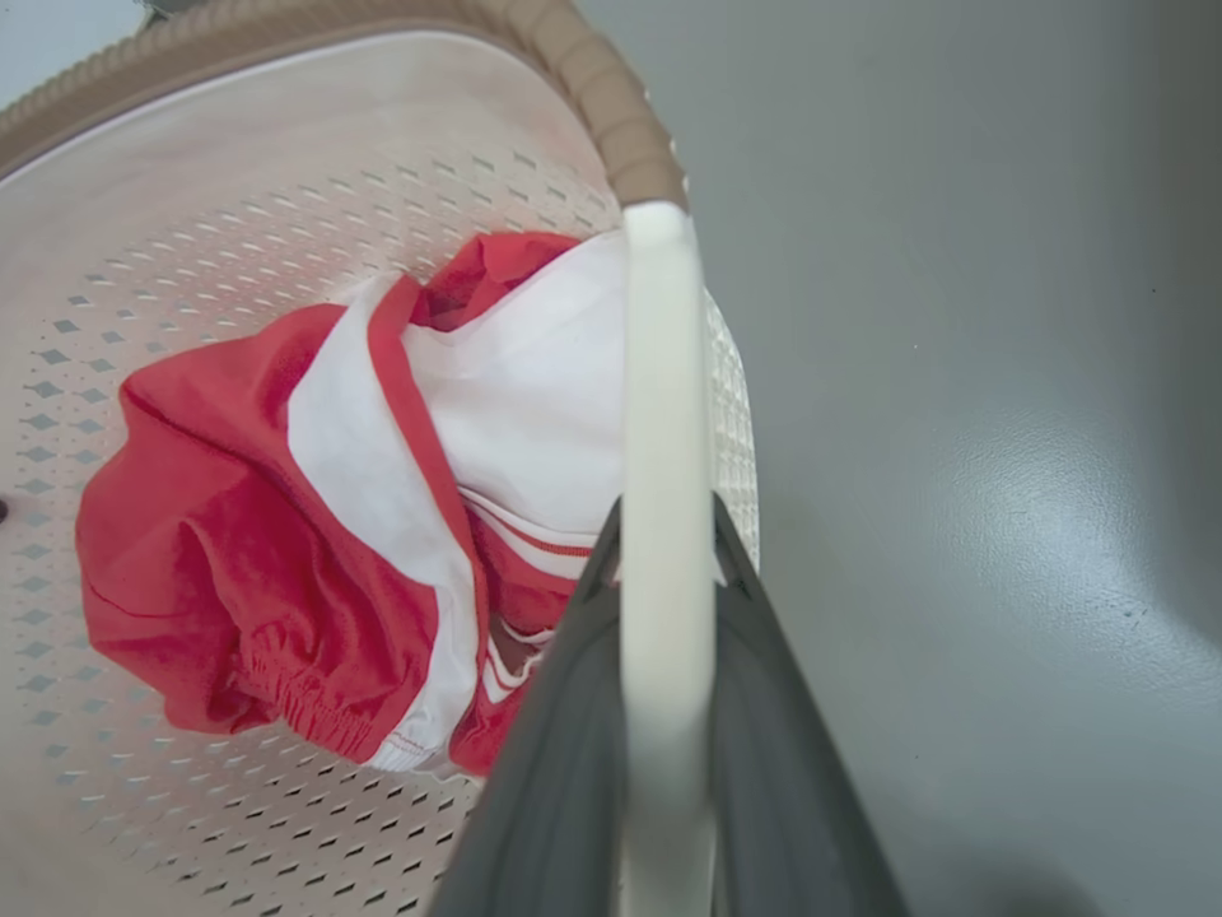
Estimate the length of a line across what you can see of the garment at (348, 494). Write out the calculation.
True size ≈ 14.1 cm
Edges: (344, 756), (352, 304)
Size in the image = √((352 - 344)² + (756 - 304)²) = 452 px
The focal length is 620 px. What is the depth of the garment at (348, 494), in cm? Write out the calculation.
Distance = focal length × true size / size in the image = 620 × 14.1 / 452 = 19.3 cm
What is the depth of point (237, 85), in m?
0.127
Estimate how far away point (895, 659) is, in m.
0.205
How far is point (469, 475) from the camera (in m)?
0.184
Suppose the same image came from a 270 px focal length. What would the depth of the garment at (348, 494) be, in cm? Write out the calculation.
Distance = focal length × true size / size in the image = 270 × 14.1 / 452 = 8.4 cm
